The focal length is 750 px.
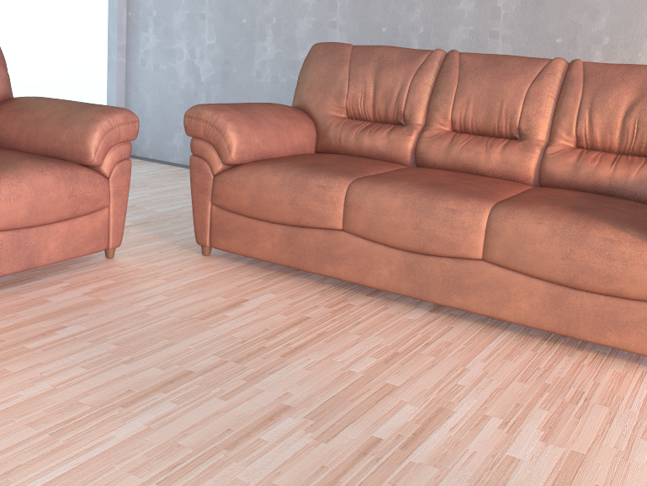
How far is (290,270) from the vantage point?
3.16 metres

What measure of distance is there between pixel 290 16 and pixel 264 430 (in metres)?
3.54

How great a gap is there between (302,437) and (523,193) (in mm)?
1449

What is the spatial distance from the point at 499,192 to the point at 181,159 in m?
3.23

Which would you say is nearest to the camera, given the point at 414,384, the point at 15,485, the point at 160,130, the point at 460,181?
the point at 15,485

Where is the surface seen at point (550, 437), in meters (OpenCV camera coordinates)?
(0.58, 0.50, 1.92)

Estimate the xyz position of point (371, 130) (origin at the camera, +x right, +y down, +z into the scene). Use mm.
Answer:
(220, -513, 3408)

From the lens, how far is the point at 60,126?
2.96 metres

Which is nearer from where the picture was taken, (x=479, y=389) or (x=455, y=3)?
(x=479, y=389)

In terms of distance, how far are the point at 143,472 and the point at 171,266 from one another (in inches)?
60.4

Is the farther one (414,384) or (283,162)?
(283,162)

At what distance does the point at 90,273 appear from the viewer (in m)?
2.91

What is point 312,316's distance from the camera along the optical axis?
2643mm

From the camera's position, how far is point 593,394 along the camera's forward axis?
2.19 m

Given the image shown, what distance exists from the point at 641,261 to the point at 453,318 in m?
0.70

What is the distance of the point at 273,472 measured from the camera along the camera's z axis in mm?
1660

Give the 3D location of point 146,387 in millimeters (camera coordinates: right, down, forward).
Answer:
(-474, 385, 2014)

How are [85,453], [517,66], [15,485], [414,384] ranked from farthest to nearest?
1. [517,66]
2. [414,384]
3. [85,453]
4. [15,485]

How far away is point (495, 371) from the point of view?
230cm

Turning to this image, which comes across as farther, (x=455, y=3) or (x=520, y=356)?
(x=455, y=3)

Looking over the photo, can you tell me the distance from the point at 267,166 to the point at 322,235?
38cm

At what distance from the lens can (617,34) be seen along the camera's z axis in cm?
384

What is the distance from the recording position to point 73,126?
2929 mm
